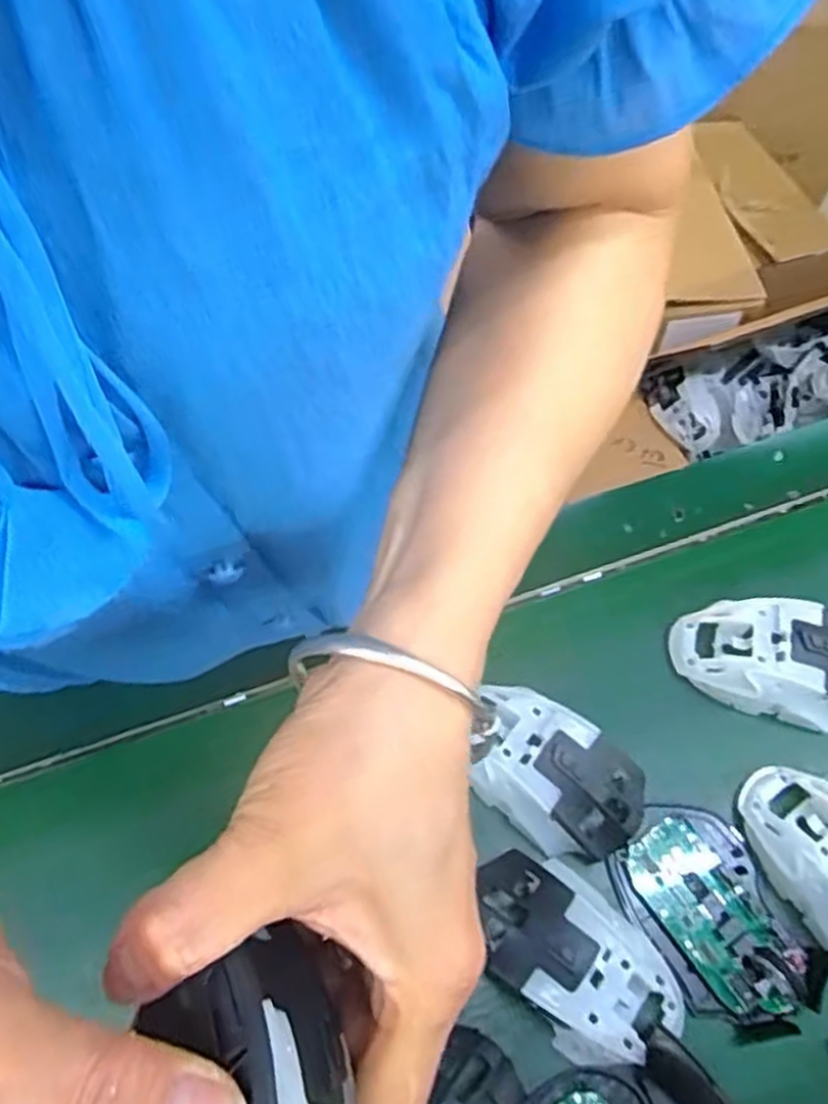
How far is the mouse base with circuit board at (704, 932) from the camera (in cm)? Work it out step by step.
Edges: (644, 819), (796, 1029)
True size ≈ 13.0 cm
Apparent size = √((796 − 644)² + (1029 − 819)²) = 259 px
Focal length ≈ 810 px
Depth = focal length × true size ÷ apparent size = 810 × 13.0 ÷ 259 = 40.7 cm
